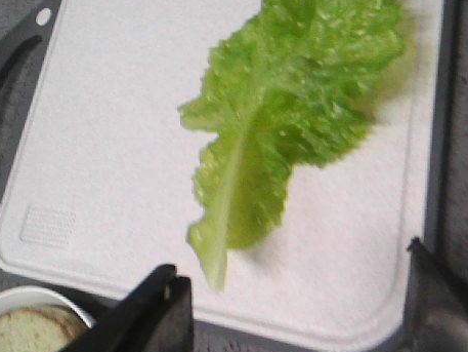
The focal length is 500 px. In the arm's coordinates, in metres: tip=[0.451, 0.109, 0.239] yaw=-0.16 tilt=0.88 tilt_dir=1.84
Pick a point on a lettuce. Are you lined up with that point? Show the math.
Lettuce: at (287, 82)
Going straight down, the gripper lands at: (422, 334)
Gap right in the image ≈ -0.042 m
Gap up in the image ≈ 0.113 m
Image right, in the arm's axes = (cos(yaw), sin(yaw)) = (cos(-0.16), sin(-0.16)) = (0.987, -0.159)
Image up, in the arm's axes = (-sin(yaw), cos(yaw)) = (0.159, 0.987)
Move = gap right × image right + gap up × image up = -0.042 × (0.987, -0.159) + 0.113 × (0.159, 0.987) = (-0.023, 0.118) m
Goal = tip + move = (0.451, 0.109) + (-0.023, 0.118) = (0.428, 0.227) m
Distance to move = √((-0.023)² + 0.118²) = 0.120 m
Lined up (within 0.02 m)? 0.120 ≥ 0.02, so no
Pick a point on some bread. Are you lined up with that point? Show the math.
Bread: at (26, 335)
Going straight down, the gripper lands at: (422, 334)
Gap right in the image ≈ -0.209 m
Gap up in the image ≈ 0.009 m
Image right, in the arm's axes = (cos(yaw), sin(yaw)) = (cos(-0.16), sin(-0.16)) = (0.987, -0.159)
Image up, in the arm's axes = (-sin(yaw), cos(yaw)) = (0.159, 0.987)
Move = gap right × image right + gap up × image up = -0.209 × (0.987, -0.159) + 0.009 × (0.159, 0.987) = (-0.205, 0.042) m
Goal = tip + move = (0.451, 0.109) + (-0.205, 0.042) = (0.246, 0.151) m
Distance to move = √((-0.205)² + 0.042²) = 0.209 m
Lined up (within 0.02 m)? 0.209 ≥ 0.02, so no
